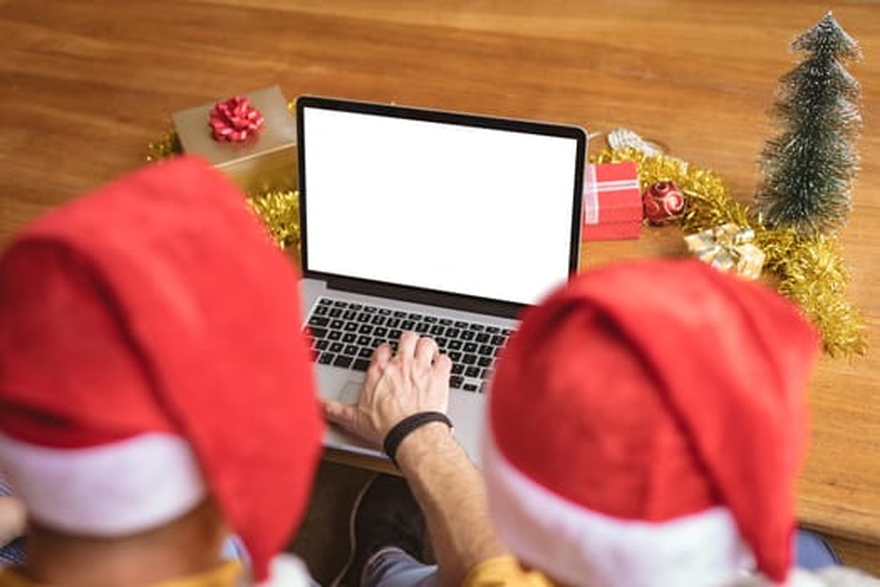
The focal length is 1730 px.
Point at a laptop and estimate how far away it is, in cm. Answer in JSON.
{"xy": [428, 237], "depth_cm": 212.9}
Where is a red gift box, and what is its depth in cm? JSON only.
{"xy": [610, 202], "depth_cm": 220.7}
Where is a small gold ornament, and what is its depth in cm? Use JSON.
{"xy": [728, 250], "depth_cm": 213.6}
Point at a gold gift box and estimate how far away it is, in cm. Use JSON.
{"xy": [250, 153], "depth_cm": 225.7}
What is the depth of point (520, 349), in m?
1.47
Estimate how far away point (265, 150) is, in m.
2.26
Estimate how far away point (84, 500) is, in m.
1.43
